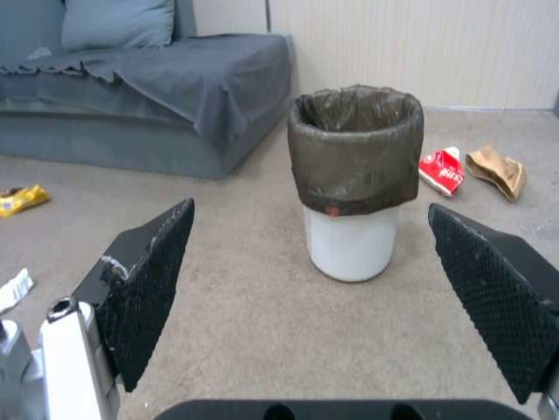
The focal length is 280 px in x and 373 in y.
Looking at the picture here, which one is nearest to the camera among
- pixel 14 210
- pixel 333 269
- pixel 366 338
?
pixel 366 338

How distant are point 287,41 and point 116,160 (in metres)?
0.88

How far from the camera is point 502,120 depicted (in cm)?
119.5

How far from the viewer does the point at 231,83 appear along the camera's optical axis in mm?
892

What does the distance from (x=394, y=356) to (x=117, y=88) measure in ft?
3.25

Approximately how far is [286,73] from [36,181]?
110.1 cm

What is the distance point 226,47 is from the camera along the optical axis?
1.15 m

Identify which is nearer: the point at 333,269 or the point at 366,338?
the point at 366,338

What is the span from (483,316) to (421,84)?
1516 millimetres

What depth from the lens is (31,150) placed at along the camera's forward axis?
1306 millimetres

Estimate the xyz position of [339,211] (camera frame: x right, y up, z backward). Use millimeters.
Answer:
(106, 4, -507)

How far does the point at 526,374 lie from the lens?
76 mm

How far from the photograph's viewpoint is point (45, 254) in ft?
2.53

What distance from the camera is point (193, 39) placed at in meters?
1.43

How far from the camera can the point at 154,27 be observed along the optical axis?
1.36m

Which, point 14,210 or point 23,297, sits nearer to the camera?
point 23,297

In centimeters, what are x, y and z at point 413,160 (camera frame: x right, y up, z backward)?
(23.7, 7.1, -50.5)

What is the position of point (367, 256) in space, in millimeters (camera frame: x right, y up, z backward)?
(174, -62, -572)

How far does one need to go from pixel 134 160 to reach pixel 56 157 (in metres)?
0.46

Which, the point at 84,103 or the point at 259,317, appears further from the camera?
the point at 84,103

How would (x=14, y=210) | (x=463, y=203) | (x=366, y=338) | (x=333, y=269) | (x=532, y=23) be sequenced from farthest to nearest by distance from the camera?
(x=532, y=23), (x=14, y=210), (x=463, y=203), (x=333, y=269), (x=366, y=338)

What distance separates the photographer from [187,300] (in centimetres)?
60.6

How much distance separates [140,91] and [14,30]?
105.4 cm
